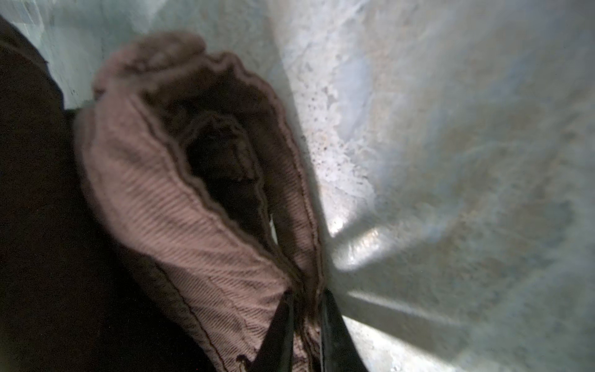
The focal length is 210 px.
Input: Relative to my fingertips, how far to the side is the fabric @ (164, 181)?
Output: Left: 3.6 centimetres
